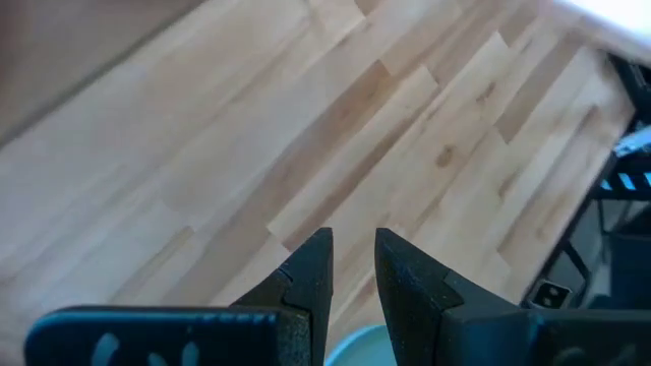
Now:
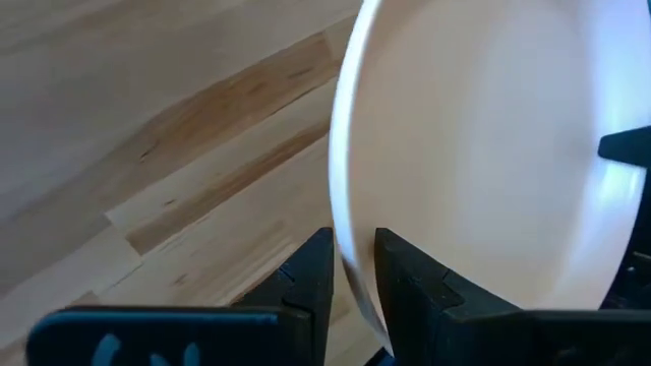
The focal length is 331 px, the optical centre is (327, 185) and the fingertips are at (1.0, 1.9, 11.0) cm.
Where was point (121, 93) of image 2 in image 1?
[262, 139]
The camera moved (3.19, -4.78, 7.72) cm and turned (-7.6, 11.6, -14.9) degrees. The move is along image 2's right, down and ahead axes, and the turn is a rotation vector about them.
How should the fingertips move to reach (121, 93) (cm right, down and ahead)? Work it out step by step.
Same point in image 1: (262, 139)
Lens distortion: small
Without the rotation = (262, 139) rotated by (7.6, -11.6, 14.9) degrees = (208, 63)
Parallax in x = 208 - 121 = 87 px
Pixels from centre = 208 - 327 = -119 px
Depth = (focal length * move right - pixels from centre * move ahead) / parallax = (331 * 3.19 - (-119) * 7.72) / 87 = (1055.89 - (-918.68)) / 87 = 1974.57 / 87 = 22.7 cm
Right of the camera ≈ -14.3 cm
Down from the camera ≈ -6.5 cm
From the fingertips = (right, down, depth) - fingertips = (-14.3, -6.5, 22.7) - (1.0, 1.9, 11.0) = (-15.3, -8.4, 11.7) cm
If I closed now, would that point be between the fingertips? no
